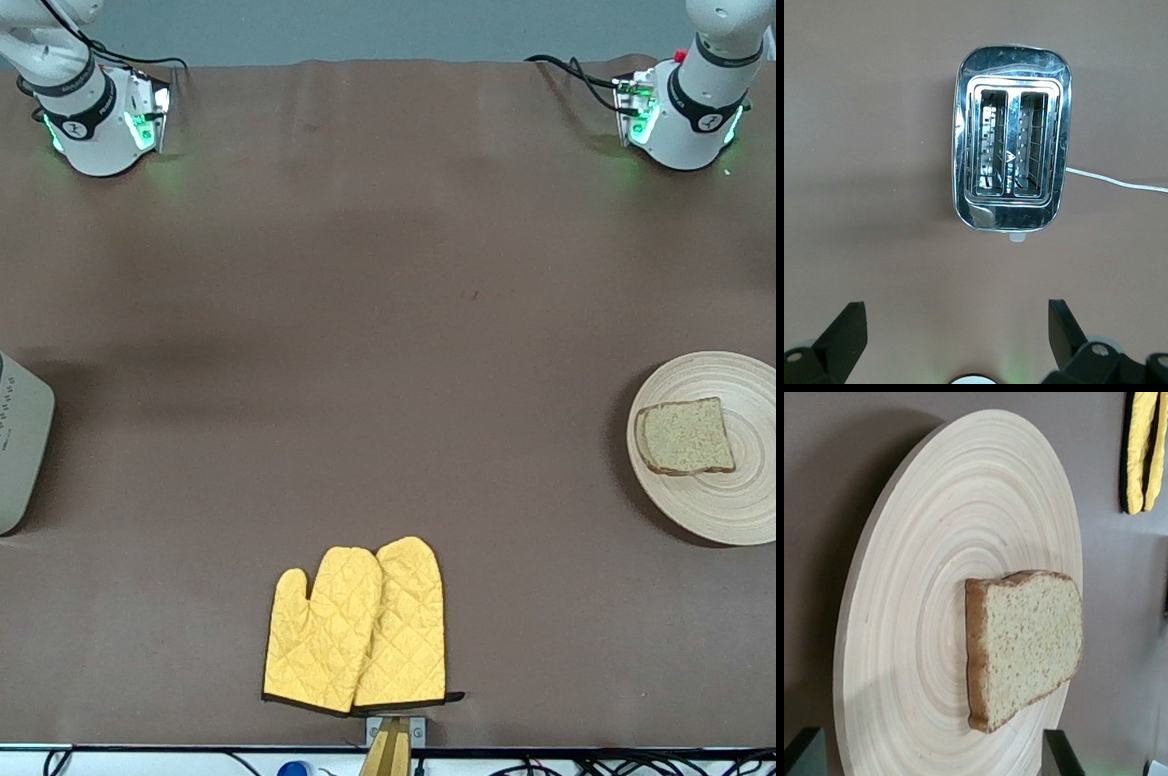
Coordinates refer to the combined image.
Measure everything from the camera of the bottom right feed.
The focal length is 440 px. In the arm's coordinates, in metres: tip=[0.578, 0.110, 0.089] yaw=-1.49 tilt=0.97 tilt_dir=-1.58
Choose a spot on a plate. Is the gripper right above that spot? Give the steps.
Plate: at (935, 547)
Going straight down, the gripper lands at: (843, 727)
Gap right in the image ≈ 0.101 m
Gap up in the image ≈ 0.074 m
Image right, in the arm's axes = (cos(yaw), sin(yaw)) = (cos(-1.49), sin(-1.49)) = (0.081, -0.997)
Image up, in the arm's axes = (-sin(yaw), cos(yaw)) = (0.997, 0.081)
Move = gap right · image right + gap up · image up = 0.101 · (0.081, -0.997) + 0.074 · (0.997, 0.081) = (0.082, -0.095) m
Target = tip + move = (0.578, 0.110) + (0.082, -0.095) = (0.660, 0.015) m
Length of the move = √(0.082² + (-0.095)²) = 0.125 m
Lined up (within 0.02 m)? 0.125 ≥ 0.02, so no
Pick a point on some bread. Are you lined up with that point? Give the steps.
Bread: at (1029, 643)
Going straight down, the gripper lands at: (843, 727)
Gap right in the image ≈ 0.202 m
Gap up in the image ≈ -0.010 m, after correcting for the viewing angle (in raw pixels, the point is above the landing spot)
Image right, in the arm's axes = (cos(yaw), sin(yaw)) = (cos(-1.49), sin(-1.49)) = (0.081, -0.997)
Image up, in the arm's axes = (-sin(yaw), cos(yaw)) = (0.997, 0.081)
Move = gap right · image right + gap up · image up = 0.202 · (0.081, -0.997) + (-0.010) · (0.997, 0.081) = (0.006, -0.202) m
Target = tip + move = (0.578, 0.110) + (0.006, -0.202) = (0.584, -0.092) m
Length of the move = √(0.006² + (-0.202)²) = 0.202 m
Lined up (within 0.02 m)? 0.202 ≥ 0.02, so no
